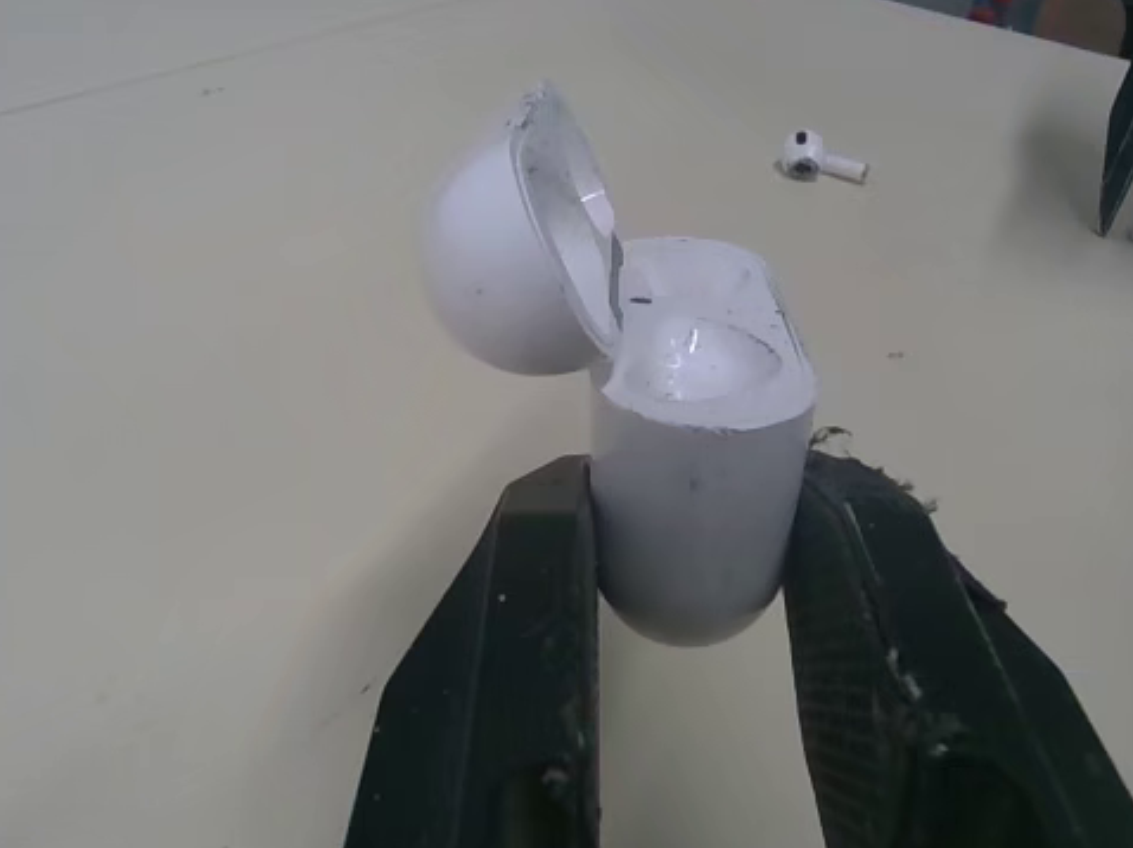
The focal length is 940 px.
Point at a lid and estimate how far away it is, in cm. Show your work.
Position in the image: (522, 245)
Edges: (492, 138), (551, 372)
Span in pixels = sqrt((551 - 492)^2 + (372 - 138)^2) = 241 px
Real span: about 2.2 cm
Distance = focal length * real span / span in pixels = 940 * 2.2 / 241 = 8.6 cm
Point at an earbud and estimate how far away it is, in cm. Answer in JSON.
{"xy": [807, 159], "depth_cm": 31.9}
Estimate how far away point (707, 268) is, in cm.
9.5
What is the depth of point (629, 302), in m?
0.089
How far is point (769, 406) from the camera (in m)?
0.079
